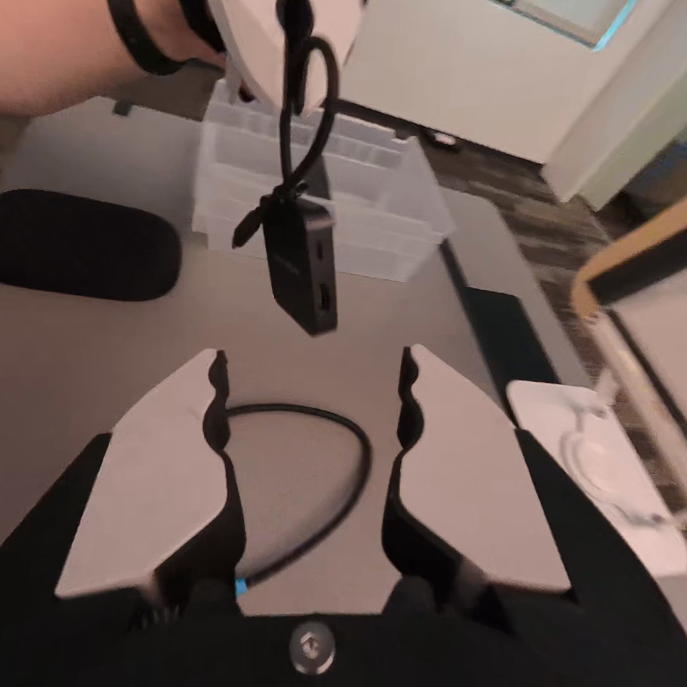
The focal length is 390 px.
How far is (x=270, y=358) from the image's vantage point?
40.2cm

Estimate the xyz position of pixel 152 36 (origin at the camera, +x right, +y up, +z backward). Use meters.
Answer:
(-0.128, 0.201, -0.268)

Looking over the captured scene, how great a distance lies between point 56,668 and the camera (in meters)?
0.046

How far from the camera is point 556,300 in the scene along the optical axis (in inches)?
86.91

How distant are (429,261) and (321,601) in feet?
1.589

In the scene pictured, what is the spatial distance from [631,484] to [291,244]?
0.508 m

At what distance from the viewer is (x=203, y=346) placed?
382mm

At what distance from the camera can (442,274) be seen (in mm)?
608

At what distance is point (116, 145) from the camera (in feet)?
1.704

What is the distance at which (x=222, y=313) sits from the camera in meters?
0.416

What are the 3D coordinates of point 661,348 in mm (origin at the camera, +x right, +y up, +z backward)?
(270, -6, -358)

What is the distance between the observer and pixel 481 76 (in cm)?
280.1

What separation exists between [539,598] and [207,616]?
0.162 ft

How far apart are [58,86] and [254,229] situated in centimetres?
23.3

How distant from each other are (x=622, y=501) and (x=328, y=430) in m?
0.347

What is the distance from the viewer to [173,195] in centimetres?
50.2

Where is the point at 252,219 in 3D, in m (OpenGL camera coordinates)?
(-0.046, 0.061, -0.198)
